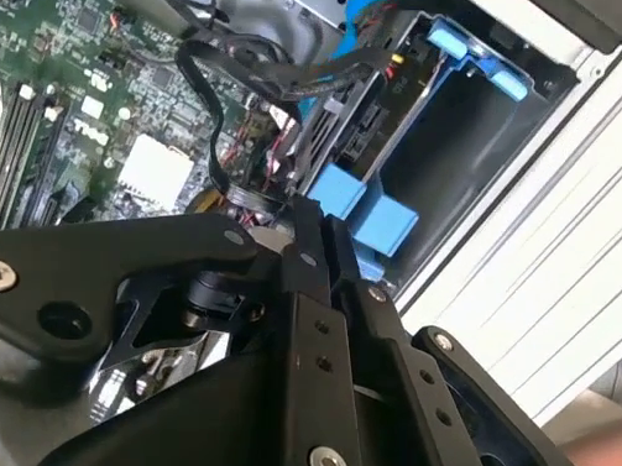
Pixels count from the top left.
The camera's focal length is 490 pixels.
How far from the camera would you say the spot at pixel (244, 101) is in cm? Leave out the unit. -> 34.5
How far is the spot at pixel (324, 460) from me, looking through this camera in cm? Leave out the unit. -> 6.5
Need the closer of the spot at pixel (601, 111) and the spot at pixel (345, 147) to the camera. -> spot at pixel (345, 147)
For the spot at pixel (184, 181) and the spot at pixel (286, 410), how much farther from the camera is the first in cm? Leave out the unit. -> 29.8
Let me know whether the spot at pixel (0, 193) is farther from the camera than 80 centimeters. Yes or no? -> No.
